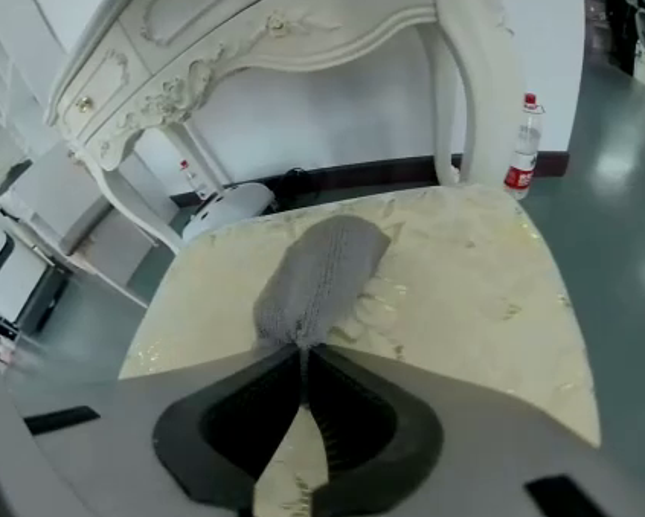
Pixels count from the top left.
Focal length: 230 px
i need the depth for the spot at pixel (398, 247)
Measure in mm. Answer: Its depth is about 145 mm.
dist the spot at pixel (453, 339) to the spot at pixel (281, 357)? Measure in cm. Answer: It comes to 8.2 cm.
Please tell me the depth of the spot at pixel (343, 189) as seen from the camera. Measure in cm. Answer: I'd estimate 86.8 cm.
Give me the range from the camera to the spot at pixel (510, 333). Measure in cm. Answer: Depth: 9.5 cm.
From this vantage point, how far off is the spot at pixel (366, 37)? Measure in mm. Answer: The camera is 161 mm from the spot at pixel (366, 37).
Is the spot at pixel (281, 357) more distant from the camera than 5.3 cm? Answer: Yep
